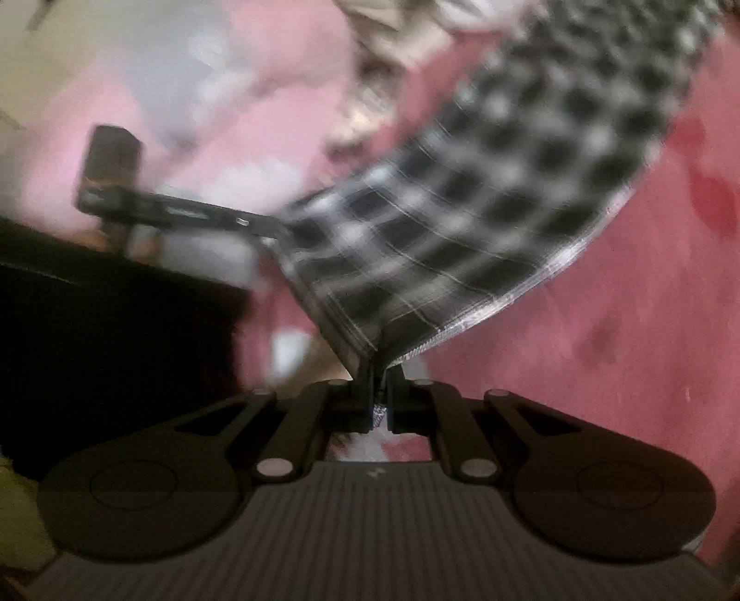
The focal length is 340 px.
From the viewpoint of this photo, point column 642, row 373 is 15.5 cm away.
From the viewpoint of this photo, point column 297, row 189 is 38.5 cm away.
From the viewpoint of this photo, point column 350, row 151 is 38.8 cm away.
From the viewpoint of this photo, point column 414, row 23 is 35.7 cm away.
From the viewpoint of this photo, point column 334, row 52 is 36.2 cm away.
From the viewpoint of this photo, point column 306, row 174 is 39.0 cm away.
